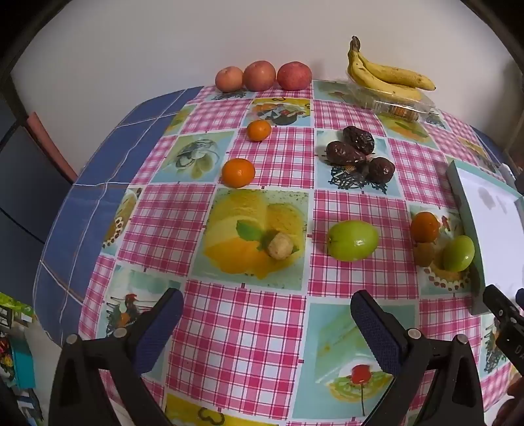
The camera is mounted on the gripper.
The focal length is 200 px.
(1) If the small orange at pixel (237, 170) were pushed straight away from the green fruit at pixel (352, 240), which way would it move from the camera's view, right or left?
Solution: Left.
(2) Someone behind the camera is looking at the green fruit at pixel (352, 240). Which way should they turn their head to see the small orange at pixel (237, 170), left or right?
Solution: Left.
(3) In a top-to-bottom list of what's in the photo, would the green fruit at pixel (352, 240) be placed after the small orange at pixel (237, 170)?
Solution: Yes.
